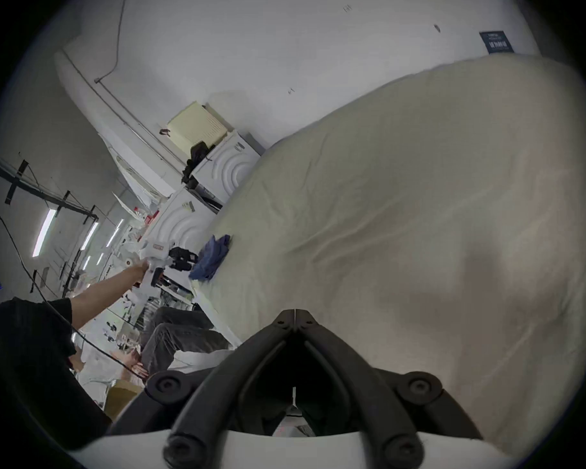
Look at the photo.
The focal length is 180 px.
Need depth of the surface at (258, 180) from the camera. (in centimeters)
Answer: 85.5 centimeters
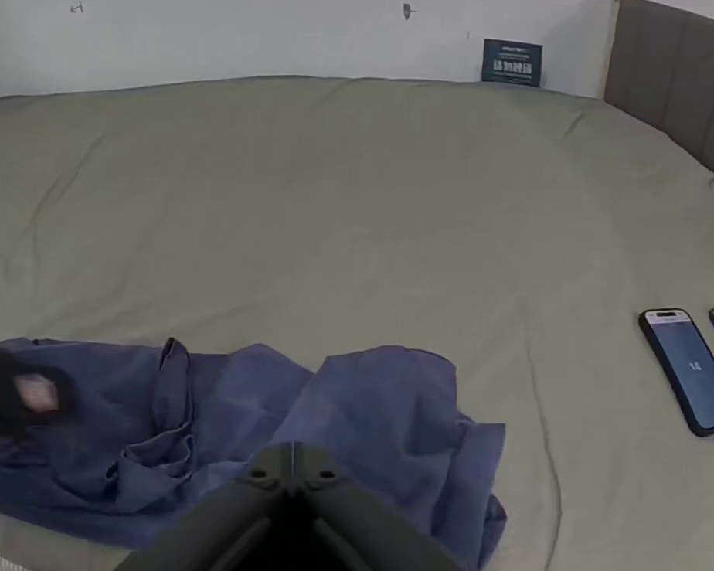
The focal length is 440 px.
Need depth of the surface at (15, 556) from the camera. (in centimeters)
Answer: 20.2 centimeters
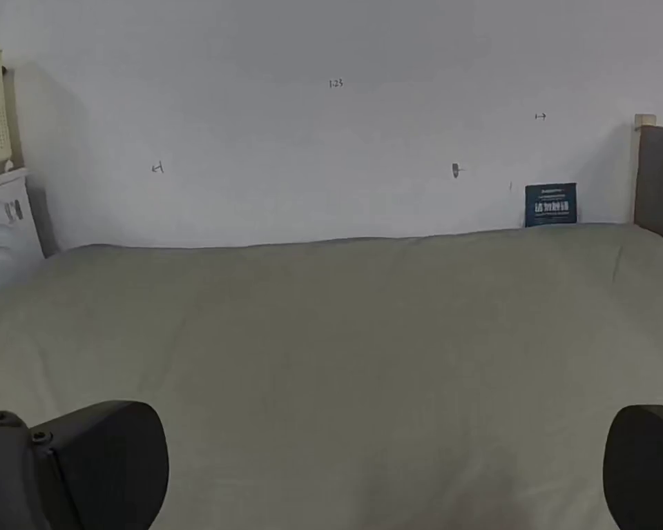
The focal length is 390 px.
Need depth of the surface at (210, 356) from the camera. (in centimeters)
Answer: 65.7 centimeters
